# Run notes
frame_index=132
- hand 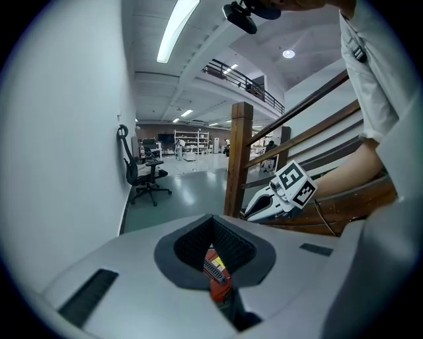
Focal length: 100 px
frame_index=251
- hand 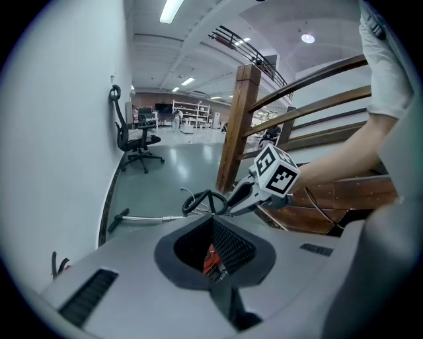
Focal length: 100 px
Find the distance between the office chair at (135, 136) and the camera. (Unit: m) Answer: 1.080 m
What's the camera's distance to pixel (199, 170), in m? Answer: 1.607 m
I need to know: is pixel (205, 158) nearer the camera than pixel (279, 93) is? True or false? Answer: false
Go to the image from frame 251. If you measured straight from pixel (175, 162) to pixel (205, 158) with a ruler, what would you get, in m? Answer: 0.625 m
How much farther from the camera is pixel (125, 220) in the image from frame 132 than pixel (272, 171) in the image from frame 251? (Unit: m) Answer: 0.765 m
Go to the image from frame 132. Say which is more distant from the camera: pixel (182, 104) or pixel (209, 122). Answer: pixel (209, 122)
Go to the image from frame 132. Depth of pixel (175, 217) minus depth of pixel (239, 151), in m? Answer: 0.248 m
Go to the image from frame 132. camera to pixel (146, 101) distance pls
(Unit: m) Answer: 3.123 m
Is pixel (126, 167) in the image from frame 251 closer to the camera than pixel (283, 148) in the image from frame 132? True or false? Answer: false
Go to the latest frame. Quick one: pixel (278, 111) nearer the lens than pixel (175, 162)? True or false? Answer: false
